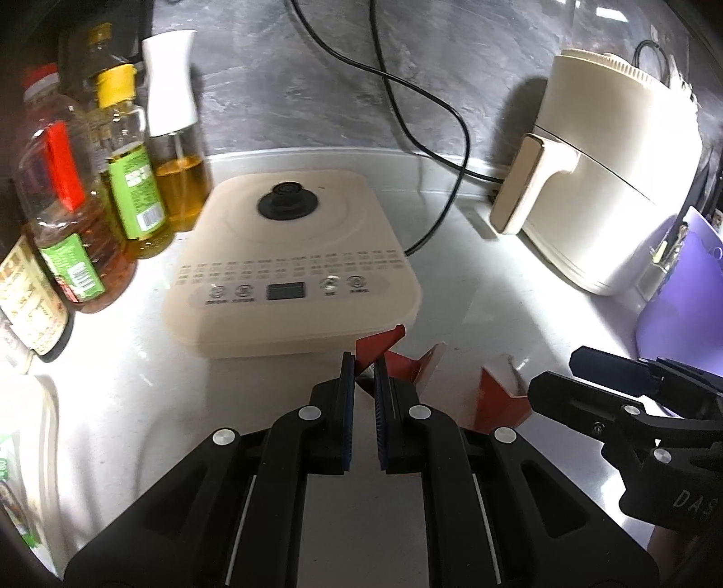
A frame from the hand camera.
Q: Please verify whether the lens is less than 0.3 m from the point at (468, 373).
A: yes
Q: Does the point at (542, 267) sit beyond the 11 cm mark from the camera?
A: yes
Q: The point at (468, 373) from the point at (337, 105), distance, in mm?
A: 297 mm
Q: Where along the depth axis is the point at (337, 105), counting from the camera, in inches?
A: 10.4 in
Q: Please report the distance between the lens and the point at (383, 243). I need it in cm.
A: 21.2 cm
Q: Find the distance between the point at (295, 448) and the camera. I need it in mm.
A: 64 mm
